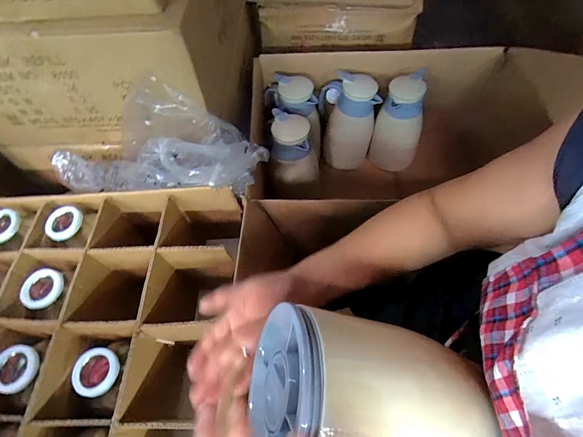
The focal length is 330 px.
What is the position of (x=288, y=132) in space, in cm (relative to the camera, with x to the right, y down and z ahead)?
(-0.6, -19.2, 72.6)

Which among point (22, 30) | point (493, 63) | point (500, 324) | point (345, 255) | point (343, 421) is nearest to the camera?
point (343, 421)

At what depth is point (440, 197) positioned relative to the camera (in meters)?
0.387

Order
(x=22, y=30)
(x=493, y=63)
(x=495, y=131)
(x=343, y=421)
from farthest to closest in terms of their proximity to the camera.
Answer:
(x=495, y=131) > (x=493, y=63) > (x=22, y=30) > (x=343, y=421)

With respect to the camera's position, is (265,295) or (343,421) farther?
(265,295)

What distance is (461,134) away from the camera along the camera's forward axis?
978mm

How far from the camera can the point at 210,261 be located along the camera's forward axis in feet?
1.768

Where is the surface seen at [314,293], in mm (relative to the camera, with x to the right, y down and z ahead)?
(26, 86, 373)

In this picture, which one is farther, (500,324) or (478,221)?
(478,221)

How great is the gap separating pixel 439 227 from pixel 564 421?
7.62 inches

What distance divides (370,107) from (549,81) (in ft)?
1.677

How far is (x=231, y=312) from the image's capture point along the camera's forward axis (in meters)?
0.336

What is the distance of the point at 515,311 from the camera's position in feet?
0.847

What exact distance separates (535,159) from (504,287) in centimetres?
11.4

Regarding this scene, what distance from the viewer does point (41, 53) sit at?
469 millimetres

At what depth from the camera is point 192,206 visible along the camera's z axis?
1.898 ft

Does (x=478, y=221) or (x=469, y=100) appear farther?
(x=469, y=100)

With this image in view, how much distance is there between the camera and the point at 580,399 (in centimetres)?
21.4

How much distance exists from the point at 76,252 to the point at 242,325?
0.329m

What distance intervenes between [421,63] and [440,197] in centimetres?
61.0

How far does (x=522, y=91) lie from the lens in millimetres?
906

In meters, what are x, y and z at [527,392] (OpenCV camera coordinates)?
(0.169, 0.125, 0.234)

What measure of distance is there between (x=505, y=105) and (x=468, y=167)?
0.642 ft
